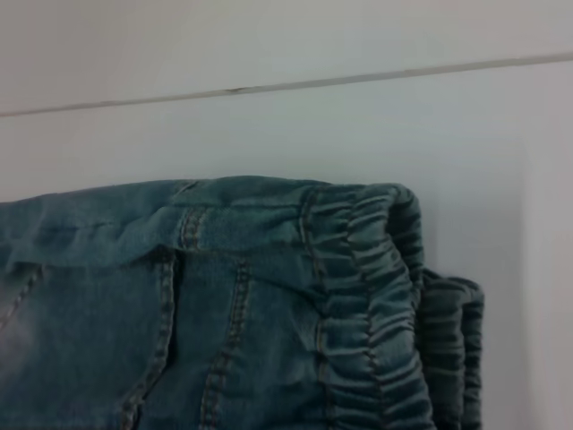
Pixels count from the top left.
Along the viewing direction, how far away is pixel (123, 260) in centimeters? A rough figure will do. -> 32 centimeters
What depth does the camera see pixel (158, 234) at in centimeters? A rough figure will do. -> 30 centimeters
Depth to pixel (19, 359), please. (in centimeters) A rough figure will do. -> 32 centimeters
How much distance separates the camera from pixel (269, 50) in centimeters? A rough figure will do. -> 37 centimeters
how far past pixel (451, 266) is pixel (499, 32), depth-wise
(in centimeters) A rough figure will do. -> 5 centimeters
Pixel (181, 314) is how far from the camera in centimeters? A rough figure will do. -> 29 centimeters
